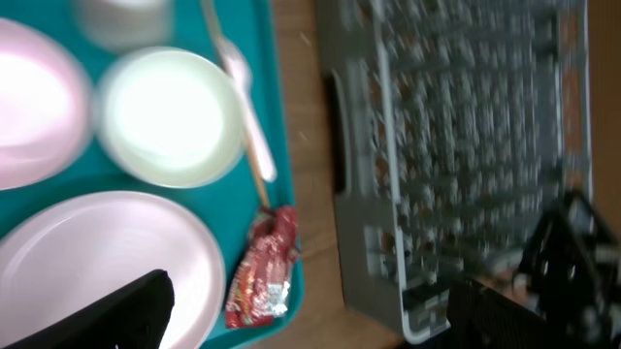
Would the pink bowl at pixel <44, 85> mostly fit inside a crop of the image's left half? Answer in JSON.
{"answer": "yes"}
Would the pink bowl at pixel <44, 85> mostly fit inside a crop of the image's left half? Answer in JSON.
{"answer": "yes"}
From the camera's point of view, which way should the gripper move to reach the red wrapper at pixel <262, 281>, left or right? Answer in JSON.
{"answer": "left"}
Scanning the image from left to right, would you reach the red wrapper at pixel <262, 281> before or after the gripper? Answer in JSON.
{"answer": "before"}
